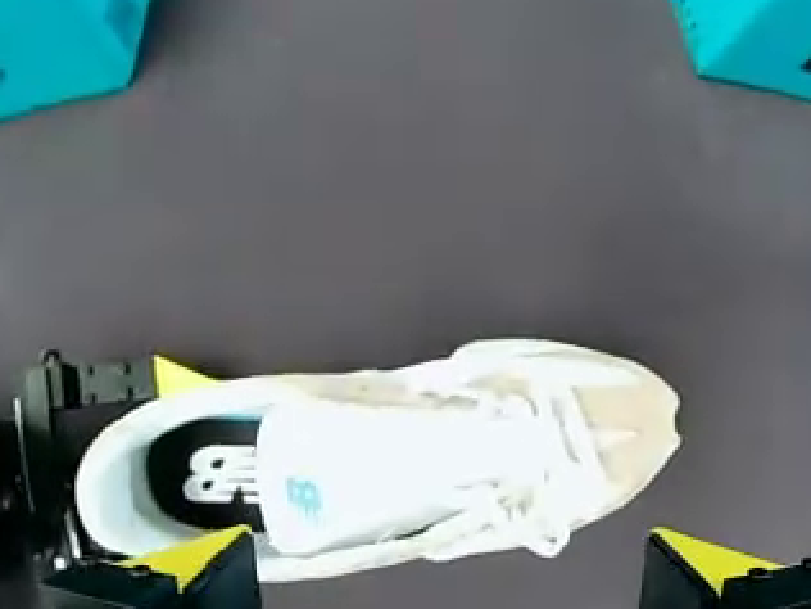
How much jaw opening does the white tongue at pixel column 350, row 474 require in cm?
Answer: 5.2
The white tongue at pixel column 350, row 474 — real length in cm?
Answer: 10.0
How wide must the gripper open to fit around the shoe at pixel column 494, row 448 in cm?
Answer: 8.1
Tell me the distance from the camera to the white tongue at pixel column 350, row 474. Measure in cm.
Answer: 20.8
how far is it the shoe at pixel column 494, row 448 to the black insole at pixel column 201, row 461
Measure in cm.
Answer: 14.2
